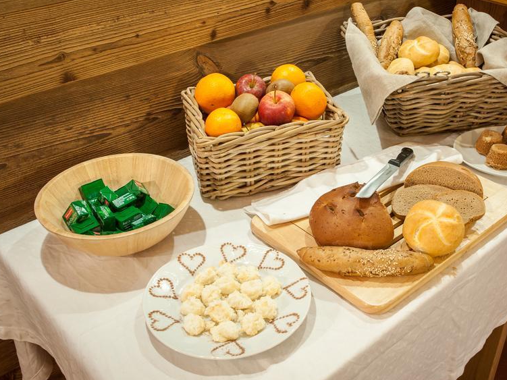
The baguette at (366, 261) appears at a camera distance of 51.0 inches.
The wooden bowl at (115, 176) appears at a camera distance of 58.9 inches.
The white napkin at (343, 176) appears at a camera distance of 61.2 inches.
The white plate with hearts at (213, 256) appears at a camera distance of 52.7 inches.
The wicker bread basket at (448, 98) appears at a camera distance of 65.0 inches.
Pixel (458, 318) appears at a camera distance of 55.1 inches.
